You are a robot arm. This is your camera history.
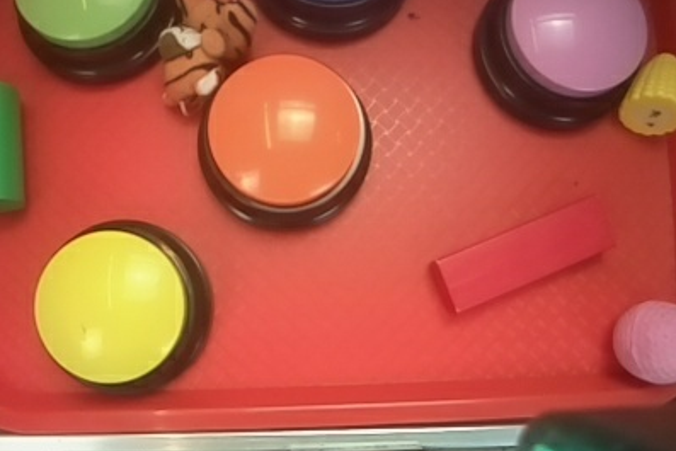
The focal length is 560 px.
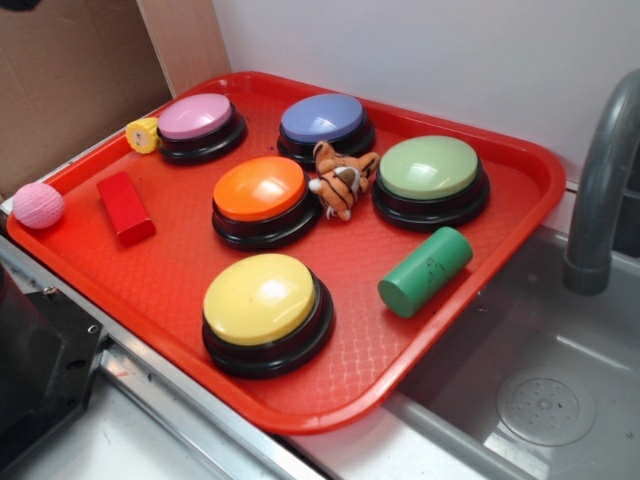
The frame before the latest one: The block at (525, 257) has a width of 3.1 cm.
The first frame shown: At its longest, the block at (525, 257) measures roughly 9.6 cm.
